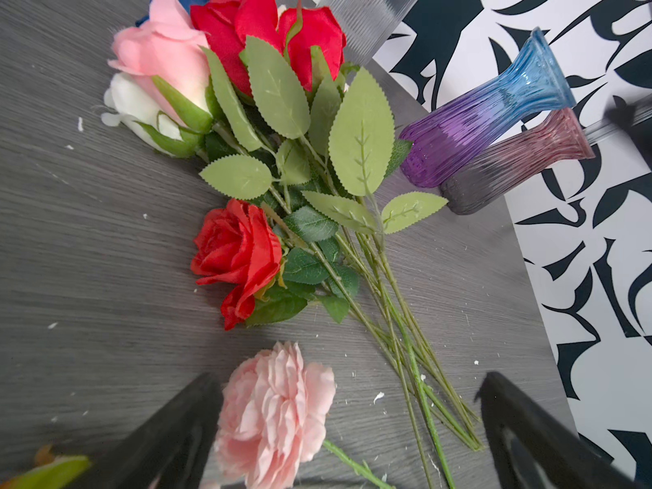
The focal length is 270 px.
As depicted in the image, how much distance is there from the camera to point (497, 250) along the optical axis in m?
0.593

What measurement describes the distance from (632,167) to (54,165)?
1019 millimetres

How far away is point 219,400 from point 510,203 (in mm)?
967

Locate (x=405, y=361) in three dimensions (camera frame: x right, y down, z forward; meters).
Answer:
(0.087, 0.118, 0.294)

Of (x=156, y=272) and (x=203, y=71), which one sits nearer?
(x=203, y=71)

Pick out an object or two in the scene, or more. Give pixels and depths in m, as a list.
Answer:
- fluffy pink bloom [276,414]: 0.155 m

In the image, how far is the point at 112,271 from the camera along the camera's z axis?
178mm

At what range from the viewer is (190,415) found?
8.4 cm

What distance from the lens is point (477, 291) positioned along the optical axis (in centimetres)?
47.0

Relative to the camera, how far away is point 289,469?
153 mm

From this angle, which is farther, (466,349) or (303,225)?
(466,349)

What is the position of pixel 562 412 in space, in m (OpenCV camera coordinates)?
(0.483, 0.320, 0.531)

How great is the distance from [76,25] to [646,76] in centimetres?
99.8

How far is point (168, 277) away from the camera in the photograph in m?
0.195

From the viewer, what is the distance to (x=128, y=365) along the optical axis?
0.170 meters

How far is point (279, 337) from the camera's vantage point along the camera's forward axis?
0.746ft

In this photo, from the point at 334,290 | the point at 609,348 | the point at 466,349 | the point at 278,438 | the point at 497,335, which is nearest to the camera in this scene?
the point at 278,438

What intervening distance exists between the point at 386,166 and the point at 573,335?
0.769 meters
